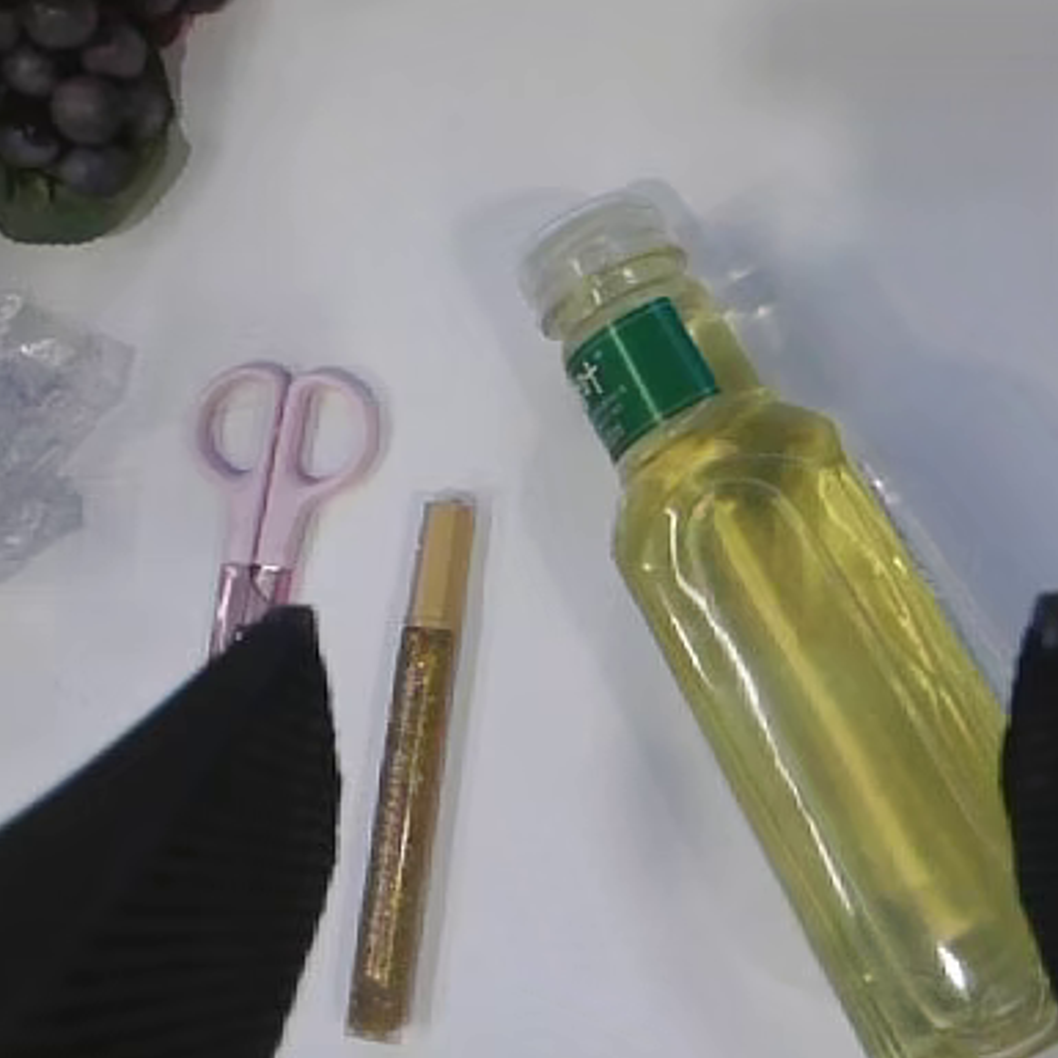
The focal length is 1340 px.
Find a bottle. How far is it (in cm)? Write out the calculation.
Pixel: (839, 696)
Edge pixels: (683, 694), (922, 571)
Size in the image = √((922 - 683)² + (694 - 571)²) = 269 px
Actual size ≈ 5.8 cm
Distance = focal length × actual size / size in the image = 1340 × 5.8 / 269 = 28.9 cm
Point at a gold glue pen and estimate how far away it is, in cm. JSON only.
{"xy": [405, 825], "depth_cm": 33.4}
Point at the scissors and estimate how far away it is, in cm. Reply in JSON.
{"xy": [276, 496], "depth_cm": 36.4}
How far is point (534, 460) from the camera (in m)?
0.359
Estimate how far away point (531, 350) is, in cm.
36.6
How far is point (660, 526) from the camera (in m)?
0.294
